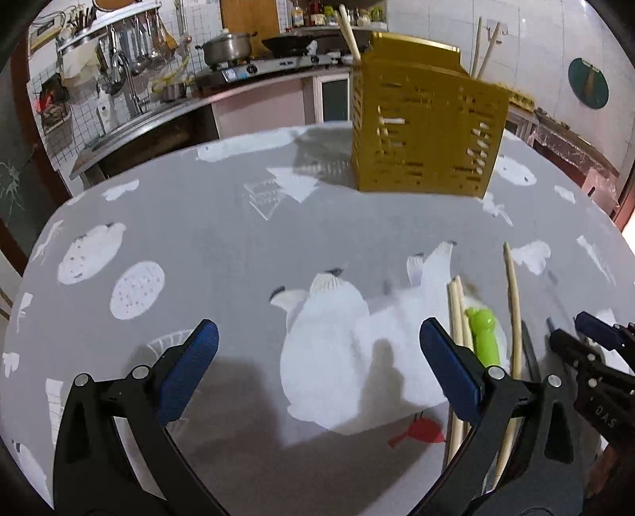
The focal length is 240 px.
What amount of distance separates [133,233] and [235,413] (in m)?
0.216

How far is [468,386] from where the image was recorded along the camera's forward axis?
0.062m

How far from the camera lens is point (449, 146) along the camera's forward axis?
7.66 inches

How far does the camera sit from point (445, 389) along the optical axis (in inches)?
3.05

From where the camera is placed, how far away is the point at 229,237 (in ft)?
0.660

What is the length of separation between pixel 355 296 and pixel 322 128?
0.913 ft

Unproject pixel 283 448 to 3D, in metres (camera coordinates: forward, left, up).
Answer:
(0.096, 0.017, -0.100)

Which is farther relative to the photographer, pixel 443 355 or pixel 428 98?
pixel 428 98

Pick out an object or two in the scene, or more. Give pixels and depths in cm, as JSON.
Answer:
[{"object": "green utensil", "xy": [483, 337], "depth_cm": 12.0}, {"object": "grey cloth", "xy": [222, 237], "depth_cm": 20.1}, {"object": "chopsticks", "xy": [456, 313], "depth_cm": 14.1}, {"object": "yellow slotted utensil holder", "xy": [427, 131], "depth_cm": 18.7}]

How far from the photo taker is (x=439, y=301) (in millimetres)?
151

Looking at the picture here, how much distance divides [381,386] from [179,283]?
160 millimetres

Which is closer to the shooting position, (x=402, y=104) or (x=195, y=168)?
(x=402, y=104)

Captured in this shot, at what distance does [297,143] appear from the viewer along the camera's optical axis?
0.310m

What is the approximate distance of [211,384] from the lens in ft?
0.394

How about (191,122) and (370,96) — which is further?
(191,122)

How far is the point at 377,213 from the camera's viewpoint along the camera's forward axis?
0.214m

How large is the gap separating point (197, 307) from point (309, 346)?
0.084 m

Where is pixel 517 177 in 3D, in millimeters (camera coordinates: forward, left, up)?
(268, -306, 115)
